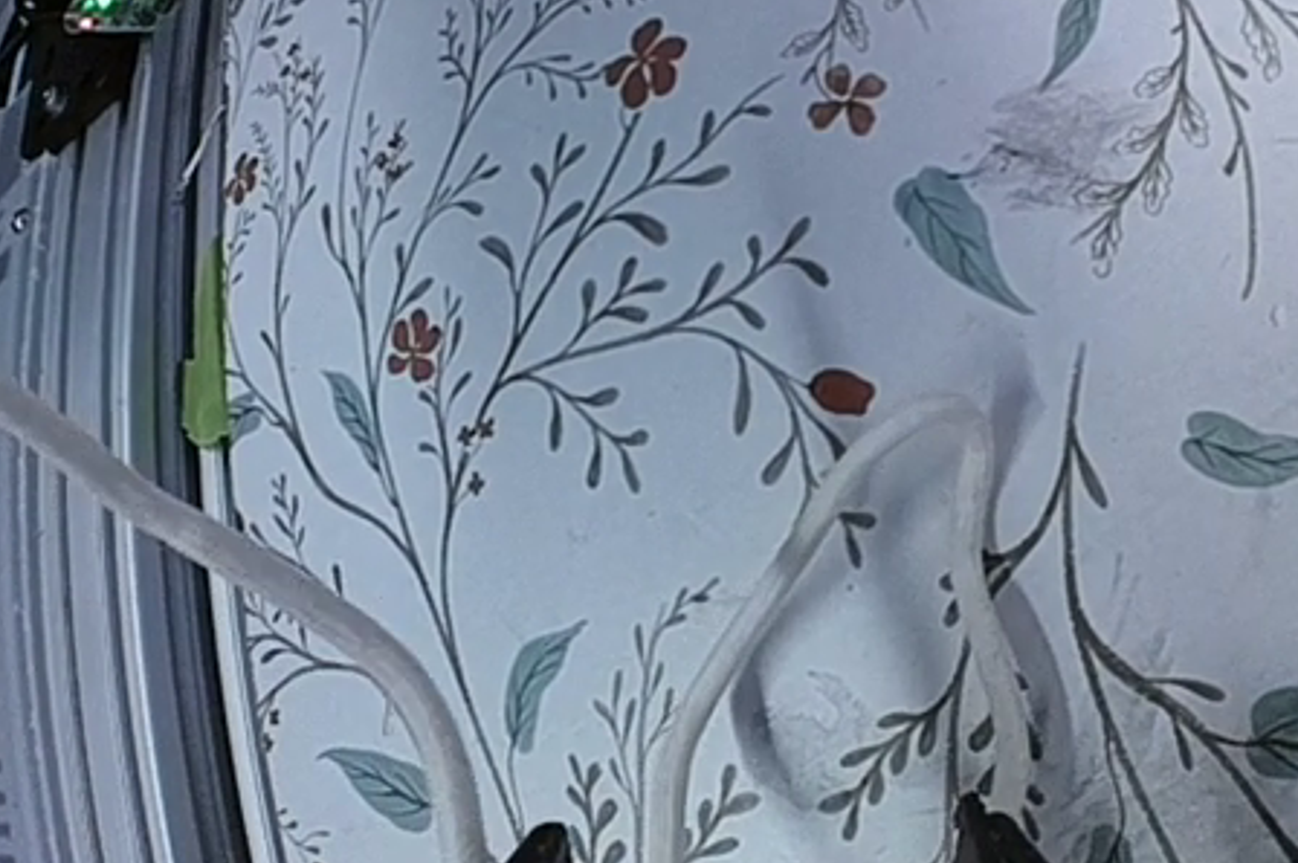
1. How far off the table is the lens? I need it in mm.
154
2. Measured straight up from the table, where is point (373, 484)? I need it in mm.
0
